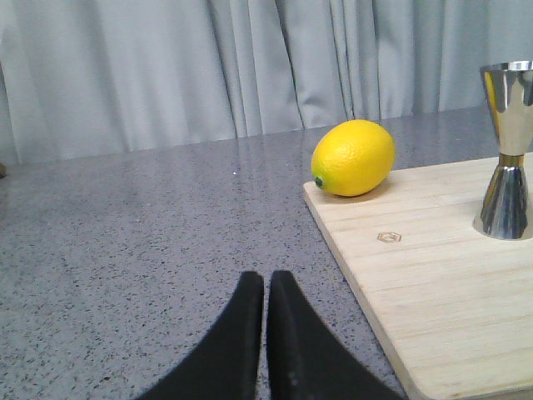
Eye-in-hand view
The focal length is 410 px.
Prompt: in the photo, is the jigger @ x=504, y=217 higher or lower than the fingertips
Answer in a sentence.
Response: The jigger @ x=504, y=217 is higher in the photo.

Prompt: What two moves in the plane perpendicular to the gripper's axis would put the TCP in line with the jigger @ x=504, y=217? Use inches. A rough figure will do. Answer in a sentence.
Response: It's 7 inches right and 2 inches down.

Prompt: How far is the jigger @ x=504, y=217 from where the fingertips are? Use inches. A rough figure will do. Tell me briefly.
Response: Estimated at 9 inches.

